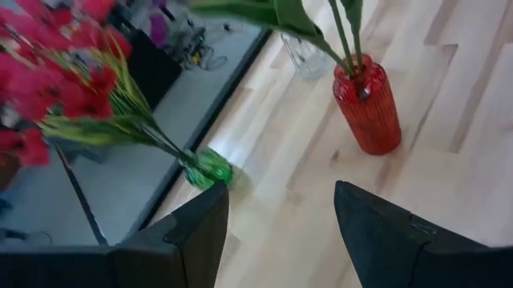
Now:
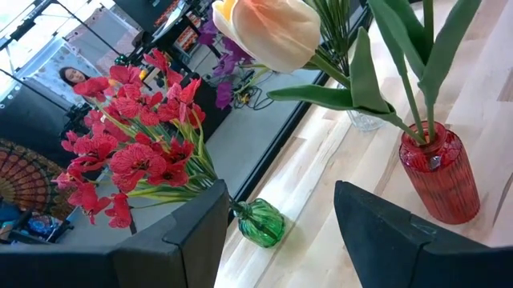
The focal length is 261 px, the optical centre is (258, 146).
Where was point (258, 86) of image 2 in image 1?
[210, 44]
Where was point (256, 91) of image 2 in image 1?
[207, 51]
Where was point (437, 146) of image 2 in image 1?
[364, 77]
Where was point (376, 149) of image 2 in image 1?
[318, 94]
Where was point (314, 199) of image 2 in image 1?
[260, 146]
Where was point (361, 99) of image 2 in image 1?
[285, 15]
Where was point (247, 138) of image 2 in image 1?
[200, 100]
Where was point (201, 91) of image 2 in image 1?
[146, 50]
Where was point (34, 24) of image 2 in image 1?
out of view
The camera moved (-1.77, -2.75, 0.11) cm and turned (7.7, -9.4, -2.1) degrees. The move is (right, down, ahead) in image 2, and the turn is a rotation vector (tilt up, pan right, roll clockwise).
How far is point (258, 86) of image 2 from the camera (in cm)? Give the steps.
In image 1: (210, 44)
Lens distortion: small
With the camera's turn undone = (210, 44) rotated by (-7.7, 9.4, 2.1) degrees = (257, 83)
Shift in y = 83 - 86 = -3 px, too small to triangulate
Depth: about 290.5 cm
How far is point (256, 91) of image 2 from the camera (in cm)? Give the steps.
In image 1: (207, 51)
Lens distortion: small
With the camera's turn undone = (207, 51) rotated by (-7.7, 9.4, 2.1) degrees = (254, 89)
Shift in x = 254 - 256 = -2 px, too small to triangulate
Depth: about 285.2 cm
